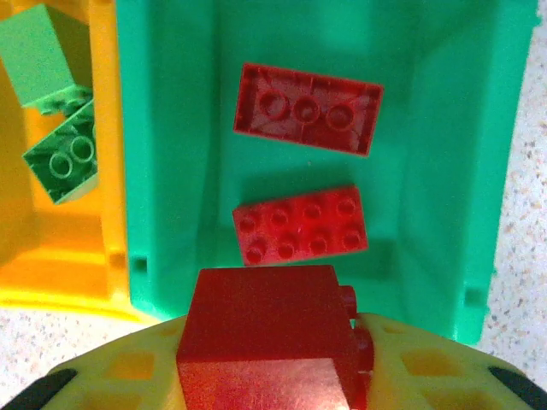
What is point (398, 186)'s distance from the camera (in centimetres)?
17.4

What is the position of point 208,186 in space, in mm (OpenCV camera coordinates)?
(-33, -11, 167)

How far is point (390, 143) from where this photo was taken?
16.9 centimetres

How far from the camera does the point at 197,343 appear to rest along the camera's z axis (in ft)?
0.231

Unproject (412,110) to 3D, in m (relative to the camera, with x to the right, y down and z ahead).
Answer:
(0.068, -0.048, 0.163)

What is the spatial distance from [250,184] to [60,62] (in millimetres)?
106

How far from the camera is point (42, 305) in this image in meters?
0.175

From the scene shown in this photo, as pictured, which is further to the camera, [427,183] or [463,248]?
[427,183]

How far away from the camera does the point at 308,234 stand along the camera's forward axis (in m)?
0.172

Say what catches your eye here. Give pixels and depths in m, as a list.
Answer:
- red brick (265, 333): 0.073 m
- yellow bin (51, 256): 0.200 m

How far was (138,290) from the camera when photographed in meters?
0.122

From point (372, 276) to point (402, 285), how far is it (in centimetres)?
1.8

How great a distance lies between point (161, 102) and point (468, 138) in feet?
0.345

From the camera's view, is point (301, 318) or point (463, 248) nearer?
point (301, 318)

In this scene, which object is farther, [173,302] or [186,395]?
[173,302]

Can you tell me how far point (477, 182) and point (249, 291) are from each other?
0.260ft

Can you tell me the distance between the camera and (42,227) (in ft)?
0.677

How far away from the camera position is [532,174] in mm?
167
